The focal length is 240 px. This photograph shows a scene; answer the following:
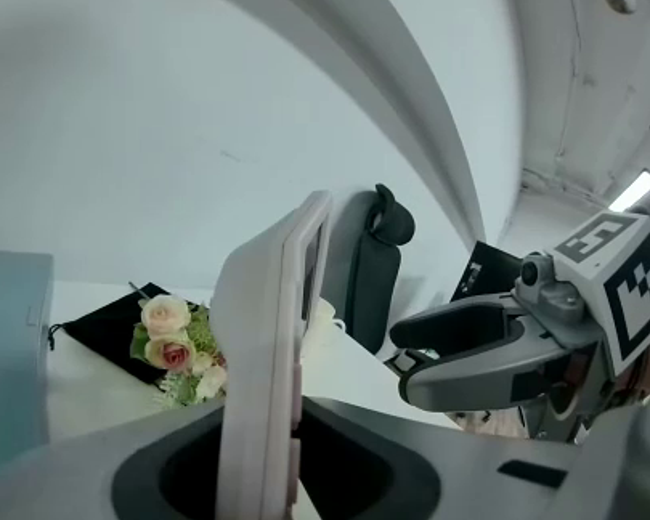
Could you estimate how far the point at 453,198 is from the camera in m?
1.56

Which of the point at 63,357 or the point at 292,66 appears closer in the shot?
the point at 63,357

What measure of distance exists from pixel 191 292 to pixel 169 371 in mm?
304

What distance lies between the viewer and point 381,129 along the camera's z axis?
0.77 metres

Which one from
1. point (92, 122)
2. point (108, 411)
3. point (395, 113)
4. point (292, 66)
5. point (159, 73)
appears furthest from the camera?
point (395, 113)

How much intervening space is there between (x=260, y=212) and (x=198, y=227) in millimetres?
159

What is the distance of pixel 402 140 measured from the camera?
88.3 cm

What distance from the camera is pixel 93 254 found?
1.000ft

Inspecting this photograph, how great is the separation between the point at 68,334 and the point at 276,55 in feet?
2.05

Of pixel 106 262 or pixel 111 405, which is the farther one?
pixel 106 262

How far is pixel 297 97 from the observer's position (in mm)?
509

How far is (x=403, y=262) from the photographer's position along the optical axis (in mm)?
1319

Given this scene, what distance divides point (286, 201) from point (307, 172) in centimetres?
9.6

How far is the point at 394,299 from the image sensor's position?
144.3 centimetres

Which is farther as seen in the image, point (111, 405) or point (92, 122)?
point (92, 122)

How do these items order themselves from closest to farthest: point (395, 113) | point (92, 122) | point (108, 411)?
1. point (108, 411)
2. point (92, 122)
3. point (395, 113)

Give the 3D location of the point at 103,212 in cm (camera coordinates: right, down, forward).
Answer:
(-36.9, -9.0, 30.4)

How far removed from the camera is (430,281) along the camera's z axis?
1915 mm

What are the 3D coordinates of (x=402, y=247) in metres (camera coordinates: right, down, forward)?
(0.387, -0.062, 1.233)

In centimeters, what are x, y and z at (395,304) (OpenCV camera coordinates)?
(44.0, 26.7, 150.0)

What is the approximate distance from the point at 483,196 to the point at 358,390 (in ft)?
5.47

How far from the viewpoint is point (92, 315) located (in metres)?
0.23

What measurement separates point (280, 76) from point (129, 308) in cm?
54.7
